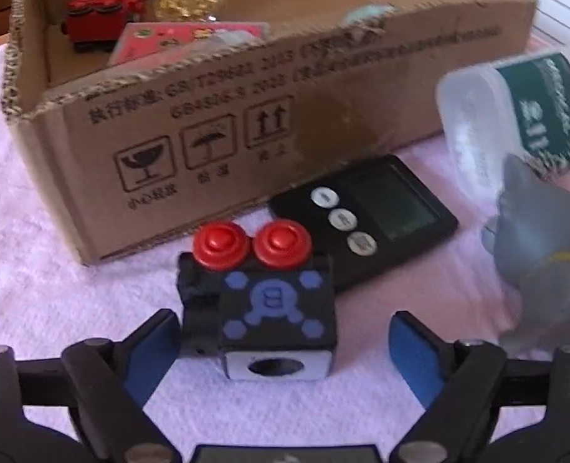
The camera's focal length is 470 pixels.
Is the spot at pixel <44, 193> nearer to the point the photo was taken from than the spot at pixel <458, 177>? Yes
Please tell me the depth of the spot at pixel <526, 62> as seen from the camera. Tell me briefly. The spot at pixel <526, 62> sits about 7.1 inches away.
Distance between the spot at pixel <44, 193> and the spot at pixel <407, 392> please
Tell me briefly. My estimate is 5.6 inches.
is the spot at pixel <241, 149> further away than 17 inches from cam No
What's the length of the vector from the spot at pixel <229, 70> to the spot at pixel <458, 177>? Tell me briefly. It comes to 5.0 inches.
Camera distance of the spot at pixel <229, 278>? Tell me briefly. 5.7 inches from the camera.
What's the camera depth reading for the spot at pixel <229, 70>? Tell me briefly. Close to 5.7 inches.
